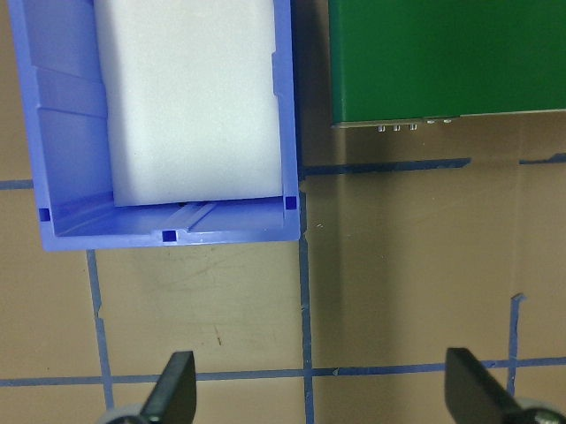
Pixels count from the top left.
Query: How far back from the lens is pixel (319,125)?
(A) 0.31 metres
(B) 0.22 metres
(C) 0.44 metres
Result: C
Query: Which sits in front relative to the camera, the white liner at (186,97) or pixel (58,115)?
(A) the white liner at (186,97)
(B) pixel (58,115)
Result: B
Query: depth of pixel (215,403)
(A) 0.50 metres
(B) 0.29 metres
(C) 1.44 metres
(D) 0.85 metres
Result: A
Query: how far is it pixel (319,125) to the white liner at (186,97)
(A) 0.14 metres
(B) 0.08 metres
Result: A
Query: Camera distance of pixel (332,288)?
(A) 0.47 metres
(B) 0.31 metres
Result: A
Query: How far is pixel (363,26) from me, looking through this camera?
(A) 0.50 metres
(B) 0.98 metres
(C) 0.35 metres
(D) 0.70 metres
Result: C
Query: dist pixel (426,238) to pixel (332,288)?
(A) 0.23 metres
(B) 0.12 metres
Result: B
